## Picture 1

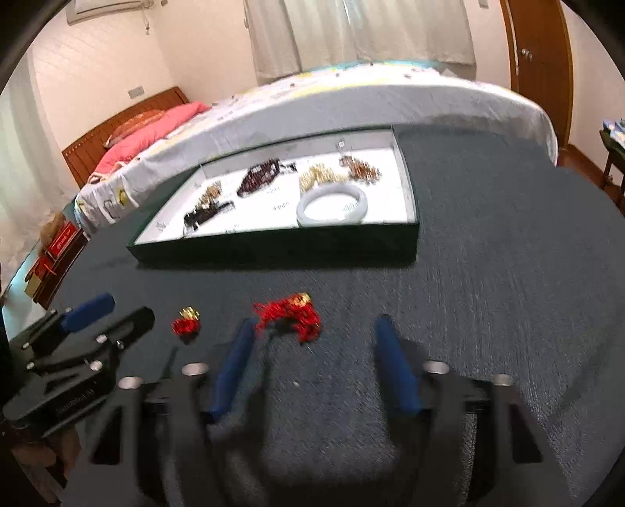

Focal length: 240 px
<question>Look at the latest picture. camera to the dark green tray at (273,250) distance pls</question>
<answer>roughly 18.6 cm</answer>
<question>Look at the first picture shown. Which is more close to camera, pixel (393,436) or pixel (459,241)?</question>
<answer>pixel (393,436)</answer>
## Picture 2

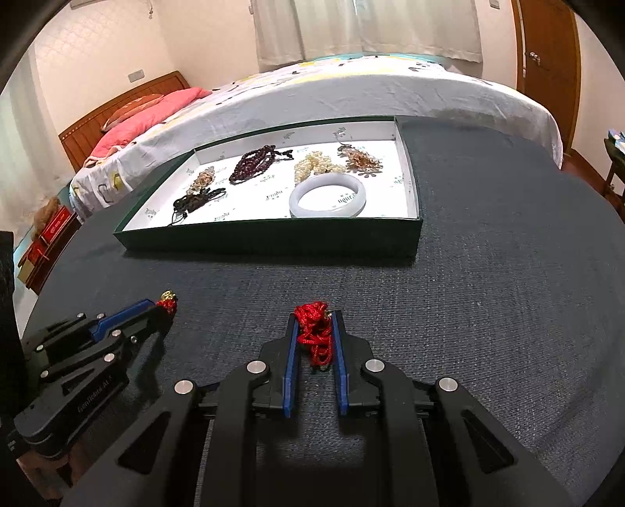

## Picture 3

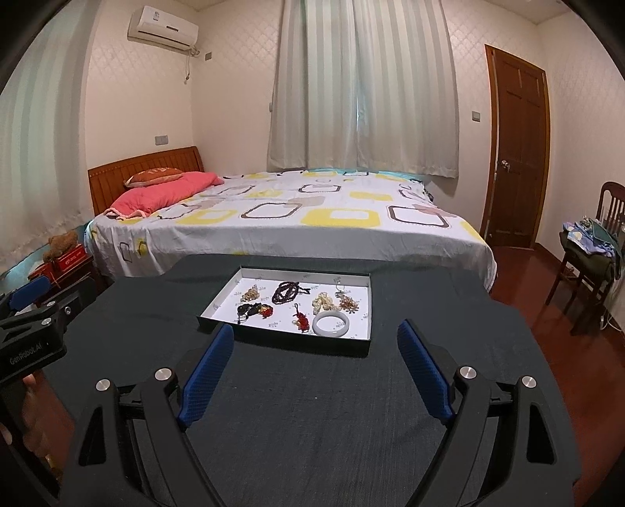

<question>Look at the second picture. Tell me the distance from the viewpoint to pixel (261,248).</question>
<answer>roughly 17.8 cm</answer>
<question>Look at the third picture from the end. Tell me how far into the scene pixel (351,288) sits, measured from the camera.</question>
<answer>roughly 16.4 cm</answer>
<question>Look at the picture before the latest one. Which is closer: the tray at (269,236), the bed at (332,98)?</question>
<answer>the tray</answer>
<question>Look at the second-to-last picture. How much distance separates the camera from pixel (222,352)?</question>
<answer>roughly 13.7 cm</answer>
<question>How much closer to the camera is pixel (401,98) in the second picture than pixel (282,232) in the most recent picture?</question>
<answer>38.7 cm</answer>
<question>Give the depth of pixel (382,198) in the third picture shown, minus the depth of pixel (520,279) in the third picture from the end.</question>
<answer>96.1 cm</answer>
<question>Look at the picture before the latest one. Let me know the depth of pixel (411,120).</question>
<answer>roughly 34.5 cm</answer>
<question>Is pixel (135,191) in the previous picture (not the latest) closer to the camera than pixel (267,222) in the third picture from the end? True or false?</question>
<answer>false</answer>
